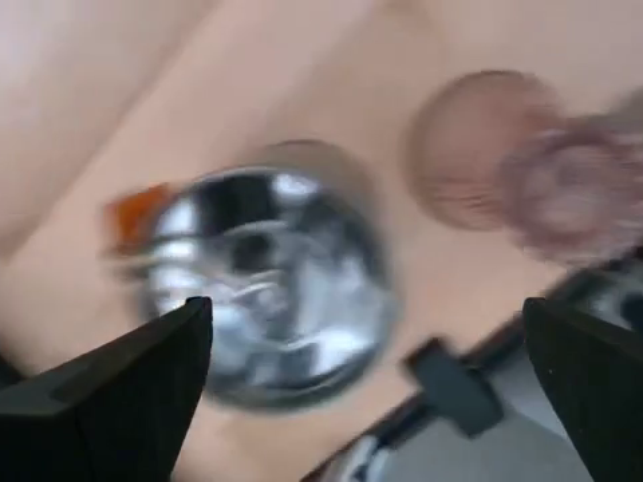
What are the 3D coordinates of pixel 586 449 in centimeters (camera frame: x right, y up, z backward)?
(5.3, -4.1, -8.4)

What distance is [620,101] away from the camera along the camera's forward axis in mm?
182

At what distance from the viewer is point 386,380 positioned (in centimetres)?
22.9

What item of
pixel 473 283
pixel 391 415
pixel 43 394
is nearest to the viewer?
pixel 43 394

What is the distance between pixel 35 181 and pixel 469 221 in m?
0.204

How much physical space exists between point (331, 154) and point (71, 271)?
143 mm

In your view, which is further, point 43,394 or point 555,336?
point 555,336

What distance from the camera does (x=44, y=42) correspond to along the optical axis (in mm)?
187

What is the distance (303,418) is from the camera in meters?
0.240

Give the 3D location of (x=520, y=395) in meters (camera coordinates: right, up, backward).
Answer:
(0.107, -0.083, -0.228)

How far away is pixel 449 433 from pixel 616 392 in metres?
0.179

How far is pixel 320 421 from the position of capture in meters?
0.240

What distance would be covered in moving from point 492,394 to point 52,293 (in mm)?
233

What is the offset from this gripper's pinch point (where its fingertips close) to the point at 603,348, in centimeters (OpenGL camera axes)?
(3.9, 0.0, 3.1)

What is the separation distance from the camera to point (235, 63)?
0.608 feet

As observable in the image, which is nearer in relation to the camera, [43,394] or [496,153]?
[43,394]

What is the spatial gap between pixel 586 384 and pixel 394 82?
0.462 ft

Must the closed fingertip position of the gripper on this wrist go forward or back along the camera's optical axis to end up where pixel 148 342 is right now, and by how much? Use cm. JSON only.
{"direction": "back", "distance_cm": 3.0}

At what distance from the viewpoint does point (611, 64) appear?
0.178m

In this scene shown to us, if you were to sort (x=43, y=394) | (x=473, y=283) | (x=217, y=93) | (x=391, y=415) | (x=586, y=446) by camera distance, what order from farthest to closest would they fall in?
1. (x=391, y=415)
2. (x=473, y=283)
3. (x=217, y=93)
4. (x=586, y=446)
5. (x=43, y=394)

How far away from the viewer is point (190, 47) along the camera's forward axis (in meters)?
0.184

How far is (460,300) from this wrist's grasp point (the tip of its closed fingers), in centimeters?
11.9

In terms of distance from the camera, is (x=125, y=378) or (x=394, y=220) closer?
(x=125, y=378)

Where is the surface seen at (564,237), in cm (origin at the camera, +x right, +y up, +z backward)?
(6.5, 0.1, -11.3)

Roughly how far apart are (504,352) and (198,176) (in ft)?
0.579

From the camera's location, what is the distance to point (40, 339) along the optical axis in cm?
23.3

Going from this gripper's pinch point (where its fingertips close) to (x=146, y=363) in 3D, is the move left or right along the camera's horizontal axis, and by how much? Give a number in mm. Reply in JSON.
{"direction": "left", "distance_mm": 43}
